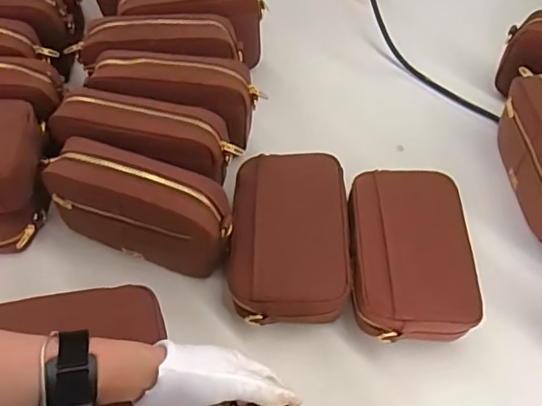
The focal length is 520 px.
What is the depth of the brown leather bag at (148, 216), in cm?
55.9
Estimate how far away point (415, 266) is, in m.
0.557
